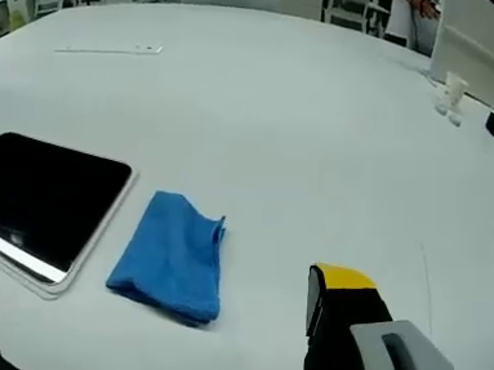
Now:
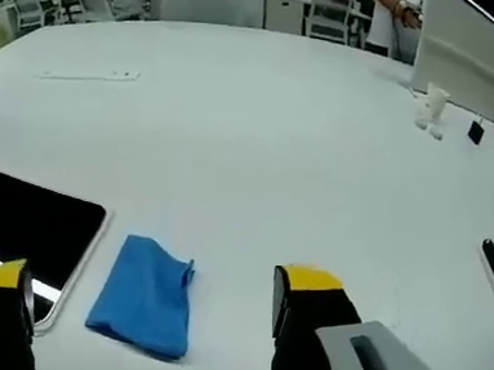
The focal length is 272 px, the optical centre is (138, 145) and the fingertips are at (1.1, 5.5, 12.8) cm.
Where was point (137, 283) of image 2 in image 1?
[165, 240]
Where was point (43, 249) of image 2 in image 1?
[62, 208]
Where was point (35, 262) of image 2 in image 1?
[52, 222]
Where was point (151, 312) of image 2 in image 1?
[179, 272]
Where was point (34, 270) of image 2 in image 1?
[49, 231]
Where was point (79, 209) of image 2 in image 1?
[103, 168]
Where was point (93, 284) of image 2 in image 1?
[117, 241]
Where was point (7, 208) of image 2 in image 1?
[26, 169]
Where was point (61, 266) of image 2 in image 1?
[82, 224]
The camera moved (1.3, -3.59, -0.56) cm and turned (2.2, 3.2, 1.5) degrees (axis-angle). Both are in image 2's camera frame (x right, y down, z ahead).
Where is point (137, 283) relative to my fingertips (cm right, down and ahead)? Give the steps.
Same point in image 1: (165, 240)
Lens distortion: too large to triangulate
Depth by eye ≈ 21.8 cm
Right of the camera ≈ 0.0 cm
Down from the camera ≈ 12.1 cm
Offset = (right, down, depth) - fingertips = (0.0, 12.1, 21.8) - (1.1, 5.5, 12.8) = (-1.1, 6.6, 9.0) cm
Between the fingers? no
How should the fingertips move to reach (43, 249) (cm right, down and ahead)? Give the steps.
Same point in image 1: (62, 208)
Lens distortion: too large to triangulate
Depth by eye ≈ 26.3 cm
Right of the camera ≈ -10.2 cm
Down from the camera ≈ 11.1 cm
Offset = (right, down, depth) - fingertips = (-10.2, 11.1, 26.3) - (1.1, 5.5, 12.8) = (-11.3, 5.6, 13.5) cm
Between the fingers? no
